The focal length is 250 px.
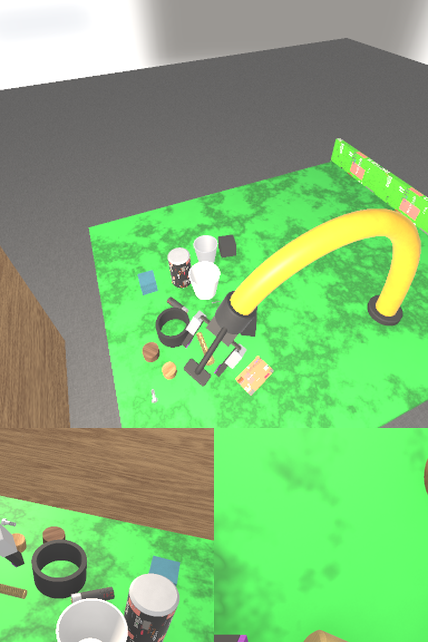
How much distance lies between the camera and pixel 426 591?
0.12 metres

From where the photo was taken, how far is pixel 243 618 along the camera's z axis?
10.5cm

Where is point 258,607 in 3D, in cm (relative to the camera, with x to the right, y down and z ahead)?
(-2.5, 2.9, 10.5)

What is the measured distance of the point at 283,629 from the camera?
0.358 ft

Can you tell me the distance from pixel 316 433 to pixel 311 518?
1.31 inches

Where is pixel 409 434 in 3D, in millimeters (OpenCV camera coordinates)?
(39, -44, 107)

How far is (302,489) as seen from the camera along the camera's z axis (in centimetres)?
10.1

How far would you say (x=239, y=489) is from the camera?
97 mm

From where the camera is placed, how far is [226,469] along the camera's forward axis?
0.10 m

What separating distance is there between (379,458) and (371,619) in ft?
0.24

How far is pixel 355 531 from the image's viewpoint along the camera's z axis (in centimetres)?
10.9

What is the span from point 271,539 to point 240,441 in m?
0.04

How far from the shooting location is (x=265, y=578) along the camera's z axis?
0.341ft

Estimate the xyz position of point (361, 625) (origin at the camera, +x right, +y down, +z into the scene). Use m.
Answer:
(0.019, 0.042, 0.117)

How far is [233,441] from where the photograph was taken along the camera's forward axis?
0.09m
